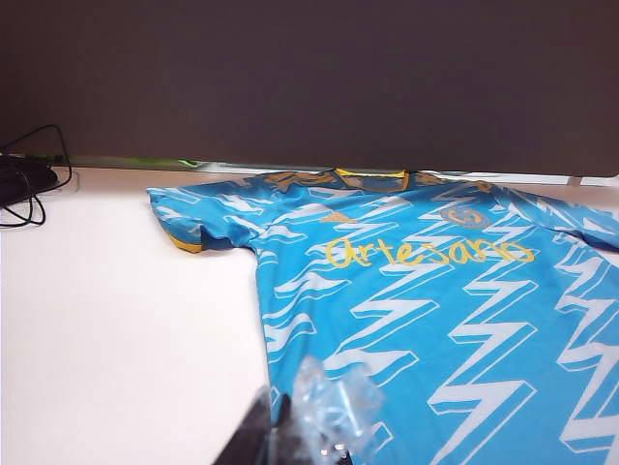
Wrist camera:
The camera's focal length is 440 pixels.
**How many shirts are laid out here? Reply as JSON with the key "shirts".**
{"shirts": 1}

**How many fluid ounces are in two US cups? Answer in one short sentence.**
Two US cups are 16 US fluid ounces.

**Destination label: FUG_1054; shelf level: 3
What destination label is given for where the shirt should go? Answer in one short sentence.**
The destination label is FUG_1054.

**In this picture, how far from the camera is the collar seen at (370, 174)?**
roughly 80.8 centimetres

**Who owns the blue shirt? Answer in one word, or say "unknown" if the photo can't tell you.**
Unknown

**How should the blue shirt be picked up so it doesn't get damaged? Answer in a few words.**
Grip the fabric gently, without pulling hard.

